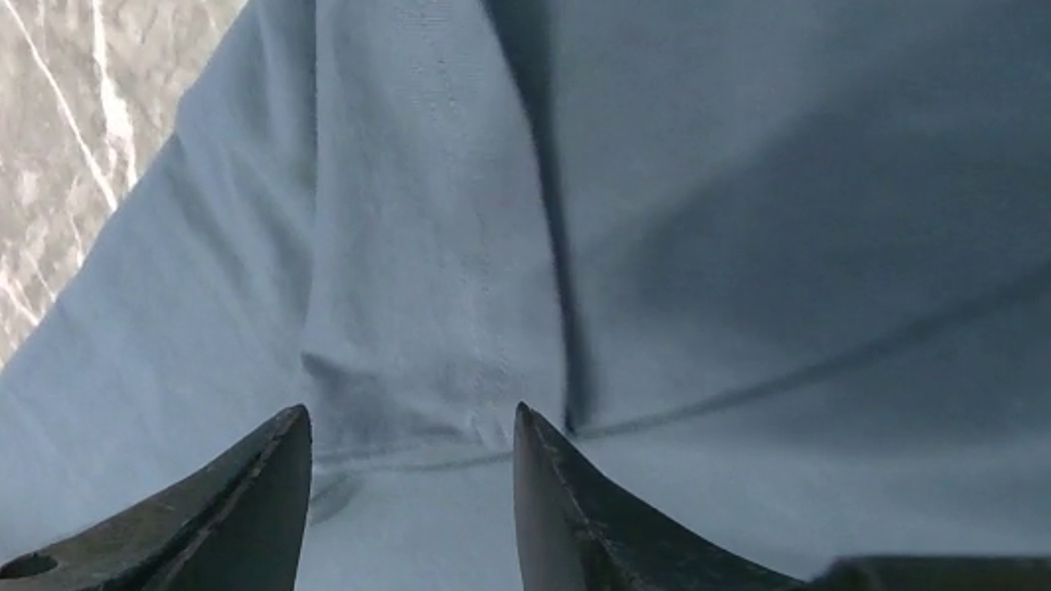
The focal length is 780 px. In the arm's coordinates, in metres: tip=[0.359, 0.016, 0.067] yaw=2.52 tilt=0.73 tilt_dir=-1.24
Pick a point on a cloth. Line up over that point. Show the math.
Cloth: pixel (654, 151)
Where the gripper would land: (526, 339)
Error right in the image ≈ 0.023 m
Error up in the image ≈ 0.046 m
Image right, in the arm's axes = (cos(yaw), sin(yaw)) = (cos(2.52), sin(2.52)) = (-0.813, 0.582)
Image up, in the arm's axes = (-sin(yaw), cos(yaw)) = (-0.582, -0.813)
Move = error right × image right + error up × image up = 0.023 × (-0.813, 0.582) + 0.046 × (-0.582, -0.813) = (-0.045, -0.024) m
Target = tip + move = (0.359, 0.016) + (-0.045, -0.024) = (0.314, -0.008) m
Length of the move = √((-0.045)² + (-0.024)²) = 0.051 m
Lined up before moving (within 0.02 m)? 0.051 ≥ 0.02, so no
